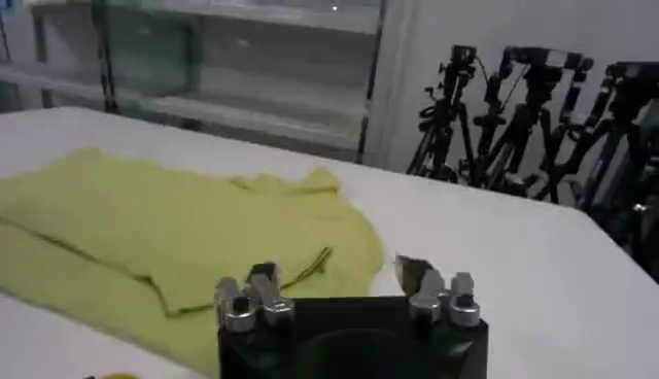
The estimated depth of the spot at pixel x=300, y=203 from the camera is 49.6 cm.
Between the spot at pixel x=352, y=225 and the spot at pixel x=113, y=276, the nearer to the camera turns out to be the spot at pixel x=113, y=276.
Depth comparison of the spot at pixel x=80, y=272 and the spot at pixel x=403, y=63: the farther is the spot at pixel x=403, y=63.
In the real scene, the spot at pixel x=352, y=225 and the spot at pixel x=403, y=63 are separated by 126.0 cm, point to point.
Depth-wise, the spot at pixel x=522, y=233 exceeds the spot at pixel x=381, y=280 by 14.4 cm.
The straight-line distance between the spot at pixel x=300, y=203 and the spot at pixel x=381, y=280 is 18.8 cm.
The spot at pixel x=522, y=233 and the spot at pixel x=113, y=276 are 51.7 cm apart.
